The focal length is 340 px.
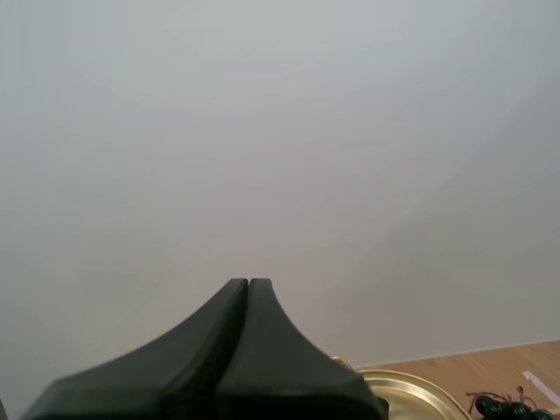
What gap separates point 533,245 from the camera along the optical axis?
49.7cm

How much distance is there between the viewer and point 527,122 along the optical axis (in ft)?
1.53

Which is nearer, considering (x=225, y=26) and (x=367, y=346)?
(x=225, y=26)

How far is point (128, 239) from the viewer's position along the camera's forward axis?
1.604ft

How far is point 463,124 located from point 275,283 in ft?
1.14

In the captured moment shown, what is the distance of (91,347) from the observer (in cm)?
51.8

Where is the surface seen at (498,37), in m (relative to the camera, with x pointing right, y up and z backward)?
(0.281, 0.228, -0.446)

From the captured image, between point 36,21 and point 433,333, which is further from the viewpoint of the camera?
point 433,333

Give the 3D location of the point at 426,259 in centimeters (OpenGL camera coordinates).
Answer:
(20.7, -7.4, -49.9)

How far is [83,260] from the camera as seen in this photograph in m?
0.49

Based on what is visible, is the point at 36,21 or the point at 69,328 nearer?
the point at 36,21

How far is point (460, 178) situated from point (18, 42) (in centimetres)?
61.6

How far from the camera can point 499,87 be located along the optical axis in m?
0.46

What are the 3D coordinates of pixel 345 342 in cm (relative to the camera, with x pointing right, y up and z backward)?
(9.0, -20.4, -52.0)

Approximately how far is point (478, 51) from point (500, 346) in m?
0.44

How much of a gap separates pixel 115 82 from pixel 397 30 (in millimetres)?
377

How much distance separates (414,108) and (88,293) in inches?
21.22

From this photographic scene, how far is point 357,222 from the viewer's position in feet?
1.60

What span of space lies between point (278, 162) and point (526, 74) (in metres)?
0.36

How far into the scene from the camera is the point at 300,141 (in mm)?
467

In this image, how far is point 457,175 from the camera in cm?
47.8
